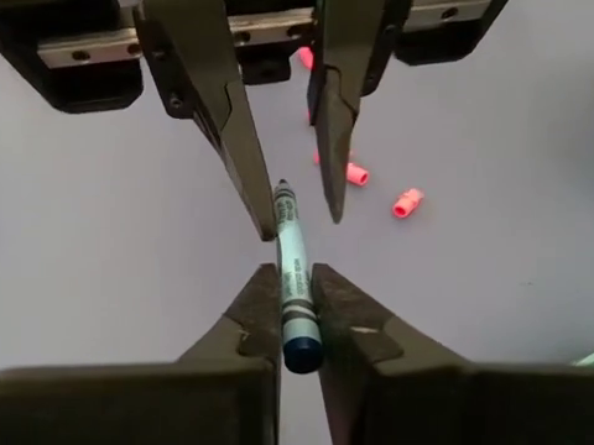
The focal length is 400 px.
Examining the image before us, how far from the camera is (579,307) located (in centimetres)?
26.0

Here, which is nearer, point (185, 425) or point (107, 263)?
point (185, 425)

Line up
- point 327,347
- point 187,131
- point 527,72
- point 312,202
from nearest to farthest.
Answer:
point 327,347 → point 312,202 → point 187,131 → point 527,72

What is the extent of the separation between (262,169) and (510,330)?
205 mm

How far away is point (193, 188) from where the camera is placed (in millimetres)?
293

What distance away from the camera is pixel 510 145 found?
1.007ft

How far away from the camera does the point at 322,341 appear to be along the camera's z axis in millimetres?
86

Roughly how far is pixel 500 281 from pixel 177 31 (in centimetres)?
24.0

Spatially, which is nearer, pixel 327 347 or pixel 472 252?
pixel 327 347

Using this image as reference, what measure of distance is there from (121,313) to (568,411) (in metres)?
0.263

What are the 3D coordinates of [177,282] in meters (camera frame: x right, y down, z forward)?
(-0.080, 0.040, 0.264)

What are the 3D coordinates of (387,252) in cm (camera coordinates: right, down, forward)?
(5.9, 2.0, 27.4)

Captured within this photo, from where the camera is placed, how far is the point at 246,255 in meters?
0.272

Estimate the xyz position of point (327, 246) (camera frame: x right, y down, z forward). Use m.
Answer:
(0.020, 0.016, 0.275)

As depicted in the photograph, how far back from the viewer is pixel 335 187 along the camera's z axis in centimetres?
13.1

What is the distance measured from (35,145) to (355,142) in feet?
0.852

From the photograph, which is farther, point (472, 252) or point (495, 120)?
point (495, 120)

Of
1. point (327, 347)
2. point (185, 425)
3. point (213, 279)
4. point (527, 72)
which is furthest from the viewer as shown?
point (527, 72)

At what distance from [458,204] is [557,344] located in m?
0.101

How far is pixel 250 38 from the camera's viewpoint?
5.86 inches

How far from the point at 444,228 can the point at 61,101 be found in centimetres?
23.8

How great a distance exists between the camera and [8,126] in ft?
1.045

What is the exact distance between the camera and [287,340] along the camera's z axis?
0.273 feet
